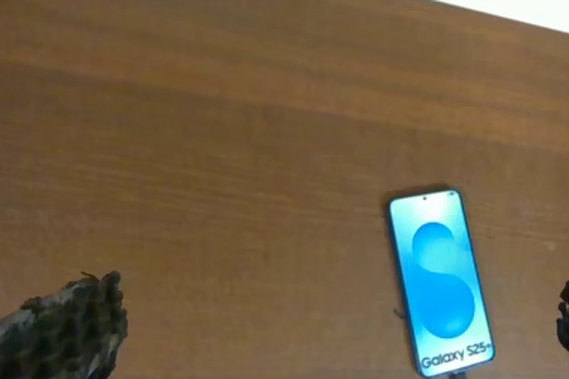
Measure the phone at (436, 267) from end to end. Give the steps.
Real span ≈ 15.7 cm
Edge pixels: (422, 194), (457, 370)
Span in the image = √((457 - 422)² + (370 - 194)²) = 179 px
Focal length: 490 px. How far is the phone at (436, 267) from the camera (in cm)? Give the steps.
Depth = focal length × real span / span in the image = 490 × 15.7 / 179 = 43.0 cm
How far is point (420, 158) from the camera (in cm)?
48.1
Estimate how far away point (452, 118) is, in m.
0.503
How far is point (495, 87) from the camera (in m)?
0.528
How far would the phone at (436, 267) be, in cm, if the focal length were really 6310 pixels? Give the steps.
Depth = focal length × real span / span in the image = 6310 × 15.7 / 179 = 553.4 cm
